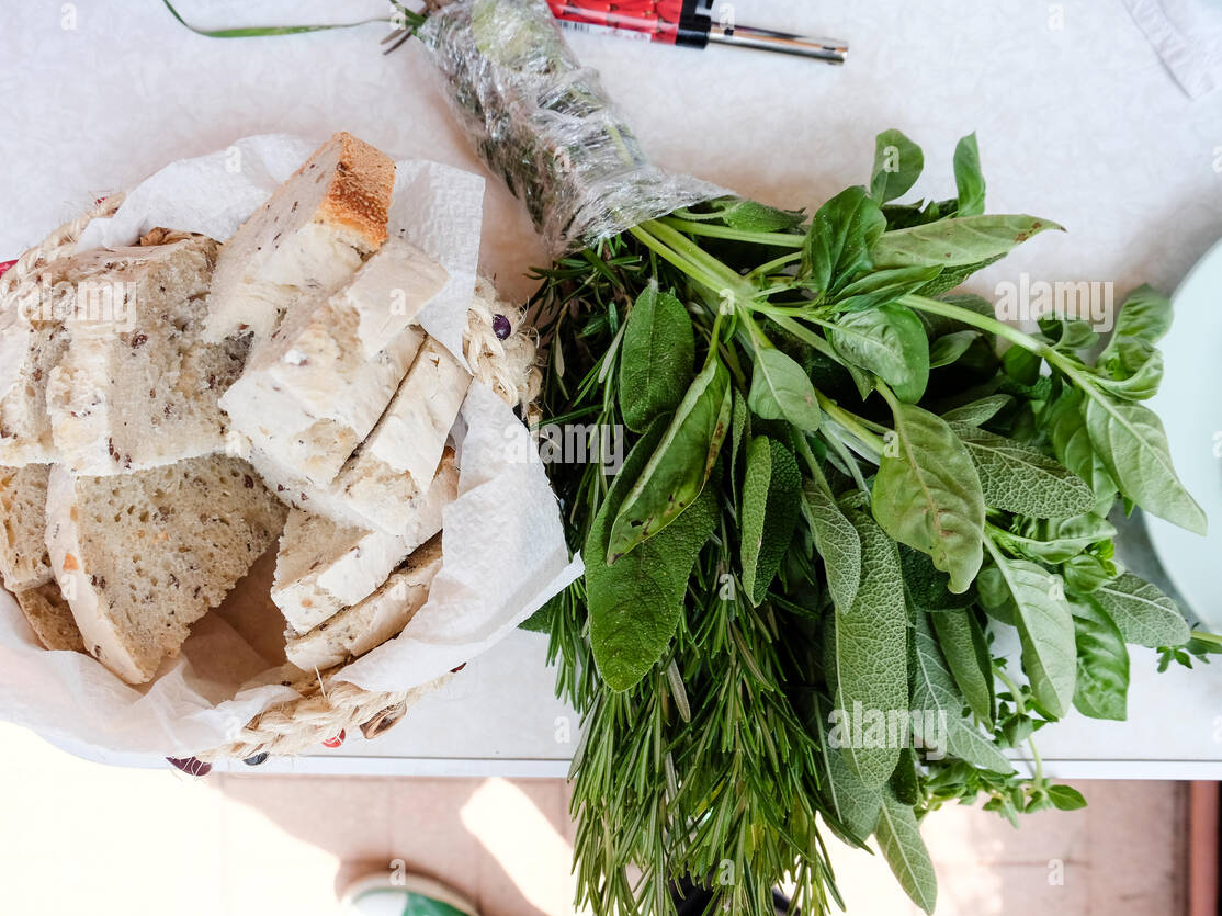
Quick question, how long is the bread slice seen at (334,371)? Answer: 9.6 cm.
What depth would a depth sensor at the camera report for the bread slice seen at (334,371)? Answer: It's about 35.7 cm away.
